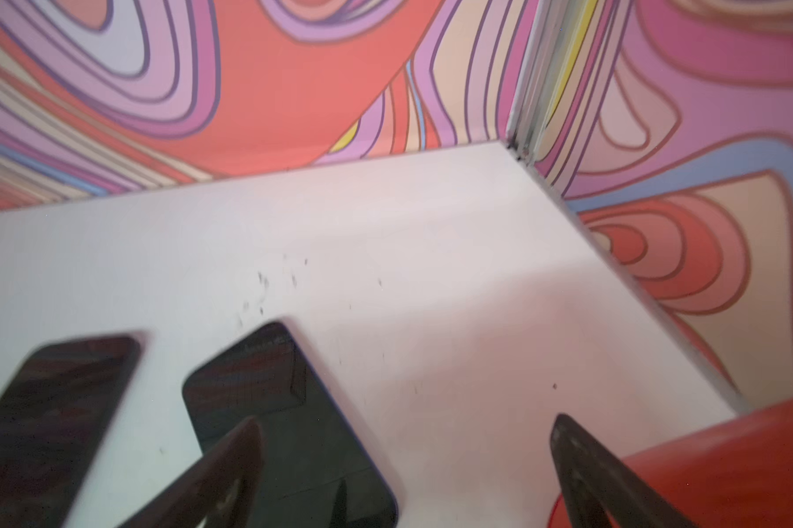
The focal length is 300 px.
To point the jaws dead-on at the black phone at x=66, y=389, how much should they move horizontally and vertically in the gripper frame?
22.1 cm left, 6.4 cm down
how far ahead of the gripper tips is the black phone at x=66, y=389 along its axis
7.1 cm
